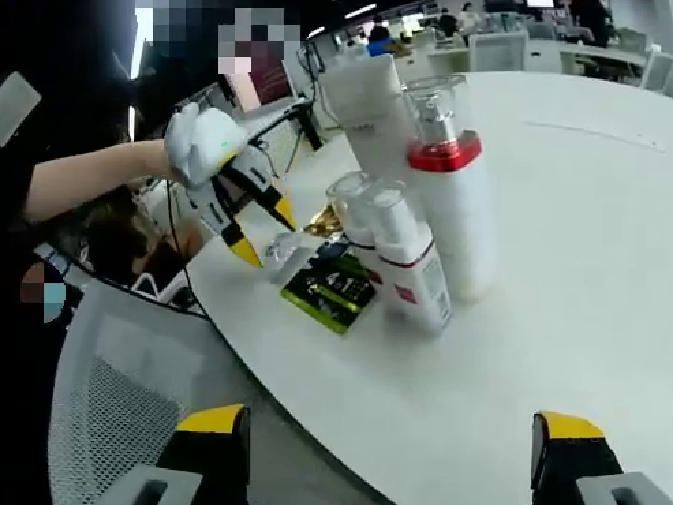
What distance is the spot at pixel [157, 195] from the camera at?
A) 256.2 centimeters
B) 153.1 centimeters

B

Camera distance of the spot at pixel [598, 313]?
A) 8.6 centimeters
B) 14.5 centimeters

B

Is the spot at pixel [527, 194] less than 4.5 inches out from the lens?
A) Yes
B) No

B

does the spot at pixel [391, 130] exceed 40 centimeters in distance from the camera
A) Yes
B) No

B

